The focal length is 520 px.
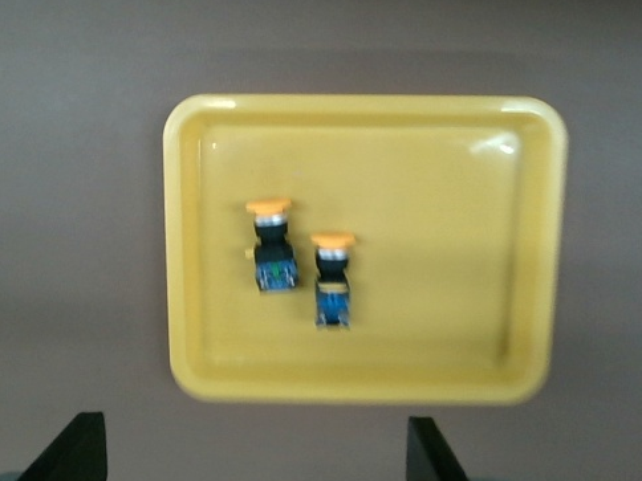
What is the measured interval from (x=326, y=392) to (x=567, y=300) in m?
0.235

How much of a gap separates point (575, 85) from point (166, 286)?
1.322 ft

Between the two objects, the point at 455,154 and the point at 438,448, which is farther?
the point at 455,154

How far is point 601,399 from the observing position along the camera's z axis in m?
0.492

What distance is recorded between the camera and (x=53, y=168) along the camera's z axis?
44.9 centimetres

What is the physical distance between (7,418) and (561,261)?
1.785 ft

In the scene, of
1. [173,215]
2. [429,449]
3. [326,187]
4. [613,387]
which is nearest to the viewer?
[429,449]

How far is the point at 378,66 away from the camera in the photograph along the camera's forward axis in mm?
445

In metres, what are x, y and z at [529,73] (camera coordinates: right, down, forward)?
(0.179, -0.144, 0.449)

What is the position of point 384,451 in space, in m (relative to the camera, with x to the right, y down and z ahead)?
(0.060, 0.202, 0.494)

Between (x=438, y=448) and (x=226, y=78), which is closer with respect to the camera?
(x=438, y=448)

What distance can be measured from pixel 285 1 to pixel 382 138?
14.3cm

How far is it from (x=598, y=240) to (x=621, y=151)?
3.15 inches

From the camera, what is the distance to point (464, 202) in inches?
18.22

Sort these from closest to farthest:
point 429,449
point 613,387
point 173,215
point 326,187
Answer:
point 429,449 → point 173,215 → point 326,187 → point 613,387

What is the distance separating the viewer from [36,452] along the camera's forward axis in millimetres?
486

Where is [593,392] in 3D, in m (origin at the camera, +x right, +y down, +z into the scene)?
(0.255, 0.143, 0.491)

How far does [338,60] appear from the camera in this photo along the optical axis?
1.454 ft

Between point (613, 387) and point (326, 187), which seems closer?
point (326, 187)

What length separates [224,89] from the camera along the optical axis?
44.4cm

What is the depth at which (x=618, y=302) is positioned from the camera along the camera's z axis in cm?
48.0

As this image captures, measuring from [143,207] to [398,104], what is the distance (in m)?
0.240

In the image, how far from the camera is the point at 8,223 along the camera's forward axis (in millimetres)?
454
